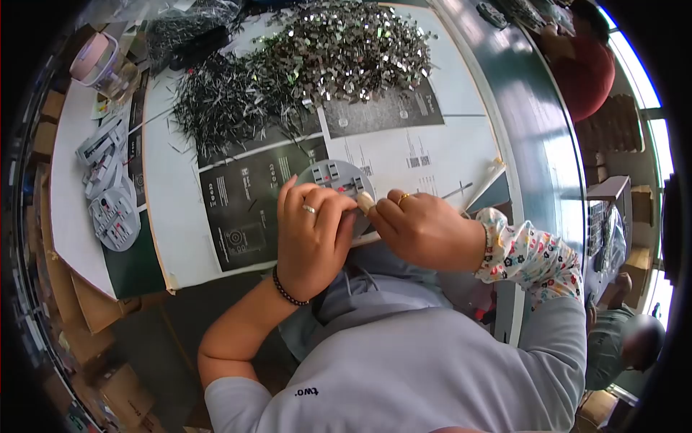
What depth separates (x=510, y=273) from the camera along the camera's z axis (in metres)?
0.199

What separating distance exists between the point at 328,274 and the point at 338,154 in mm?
153

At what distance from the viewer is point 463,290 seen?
1392 mm

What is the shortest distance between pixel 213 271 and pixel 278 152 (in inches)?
7.38

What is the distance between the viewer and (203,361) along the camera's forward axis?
0.770ft

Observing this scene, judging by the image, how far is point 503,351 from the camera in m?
0.150

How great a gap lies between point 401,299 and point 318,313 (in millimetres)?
156

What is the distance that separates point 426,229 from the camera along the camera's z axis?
200 millimetres

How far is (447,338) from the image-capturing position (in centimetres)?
18.2

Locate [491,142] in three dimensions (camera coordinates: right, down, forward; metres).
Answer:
(0.261, -0.152, 0.299)

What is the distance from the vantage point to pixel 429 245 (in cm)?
20.3

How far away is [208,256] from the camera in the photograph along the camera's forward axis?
266 mm

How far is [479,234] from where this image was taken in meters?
0.208

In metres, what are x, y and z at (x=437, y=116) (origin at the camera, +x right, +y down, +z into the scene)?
(0.147, -0.175, 0.287)

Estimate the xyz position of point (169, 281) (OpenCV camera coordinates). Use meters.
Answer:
(-0.268, 0.081, 0.258)

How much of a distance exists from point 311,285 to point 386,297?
195 mm
